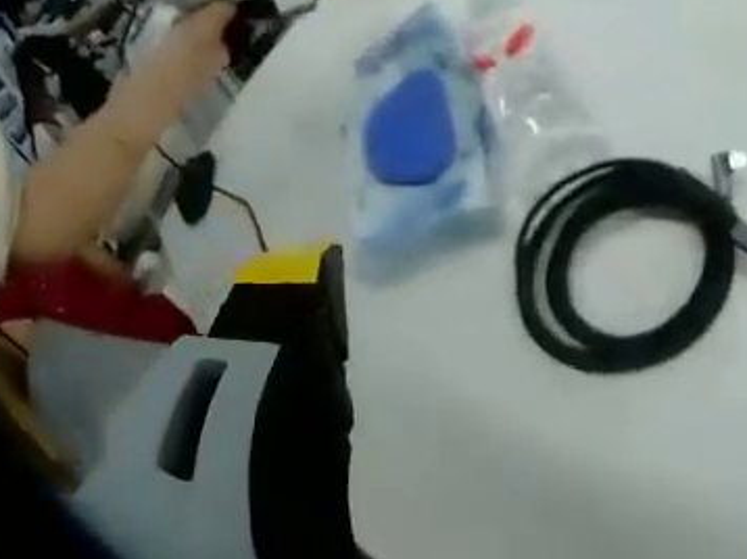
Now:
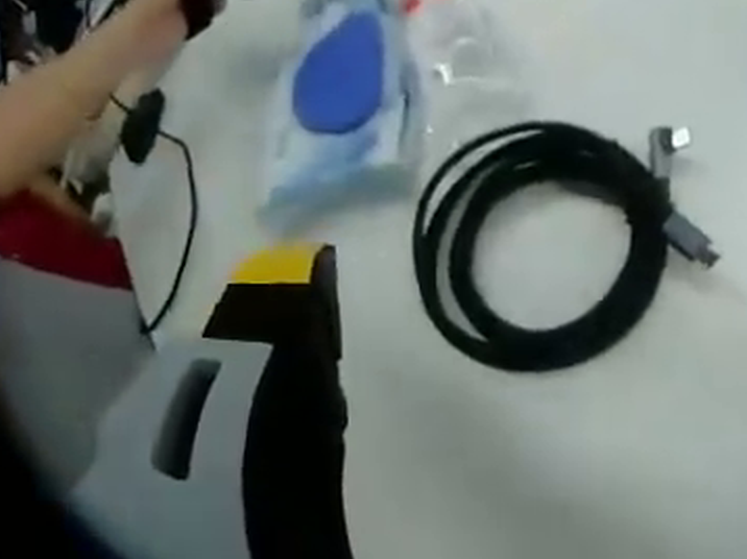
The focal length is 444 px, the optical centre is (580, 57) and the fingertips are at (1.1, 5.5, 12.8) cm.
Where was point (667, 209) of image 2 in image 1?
[732, 219]
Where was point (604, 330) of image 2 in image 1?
[687, 328]
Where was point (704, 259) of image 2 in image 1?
out of view
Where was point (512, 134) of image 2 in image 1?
[592, 172]
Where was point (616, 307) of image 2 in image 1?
[697, 308]
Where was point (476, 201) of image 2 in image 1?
[566, 232]
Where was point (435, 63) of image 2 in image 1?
[523, 118]
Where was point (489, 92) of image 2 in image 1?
[567, 139]
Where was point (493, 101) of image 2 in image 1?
[572, 146]
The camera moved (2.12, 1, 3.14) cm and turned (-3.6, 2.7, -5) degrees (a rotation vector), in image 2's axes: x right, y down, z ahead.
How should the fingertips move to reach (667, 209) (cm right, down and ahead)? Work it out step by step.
Match in image 1: (732, 219)
Lens distortion: too large to triangulate
Depth by eye ≈ 15.3 cm
Right of the camera ≈ 3.2 cm
Down from the camera ≈ 5.5 cm
Offset = (right, down, depth) − fingertips = (3.2, 5.5, 15.3) − (1.1, 5.5, 12.8) = (2.1, 0.0, 2.5) cm
If I closed now, would that point be between the fingertips? no
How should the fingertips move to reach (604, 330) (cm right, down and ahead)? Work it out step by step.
Match in image 1: (687, 328)
Lens distortion: too large to triangulate
Depth by eye ≈ 13.8 cm
Right of the camera ≈ 0.9 cm
Down from the camera ≈ 9.9 cm
Offset = (right, down, depth) − fingertips = (0.9, 9.9, 13.8) − (1.1, 5.5, 12.8) = (-0.2, 4.4, 1.0) cm
If I closed now, would that point be between the fingertips? no
